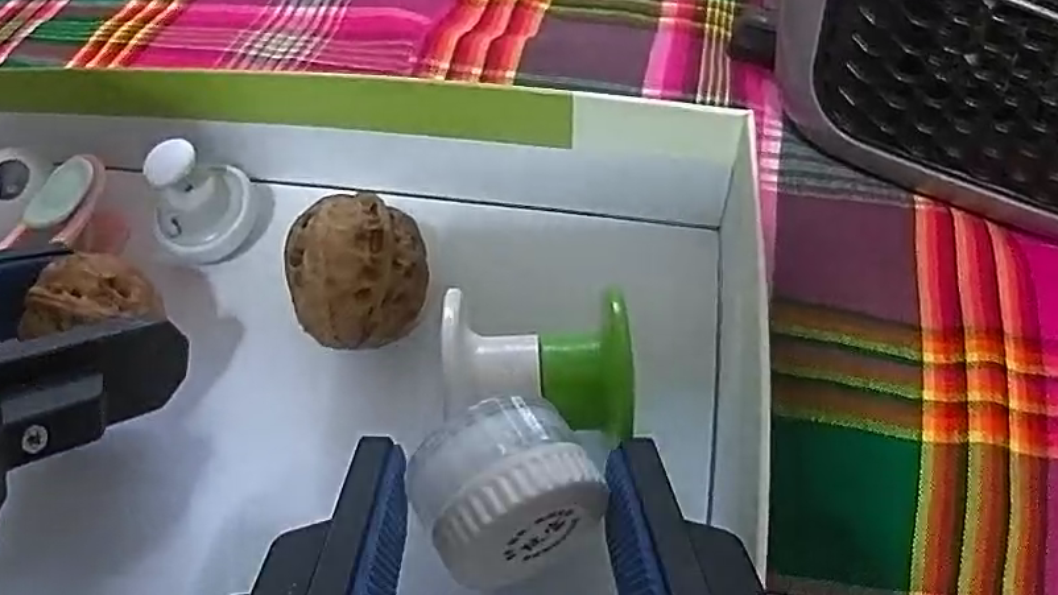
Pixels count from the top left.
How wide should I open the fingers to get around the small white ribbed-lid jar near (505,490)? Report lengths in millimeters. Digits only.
25
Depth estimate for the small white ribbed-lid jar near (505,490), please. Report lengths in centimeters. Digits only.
10.4
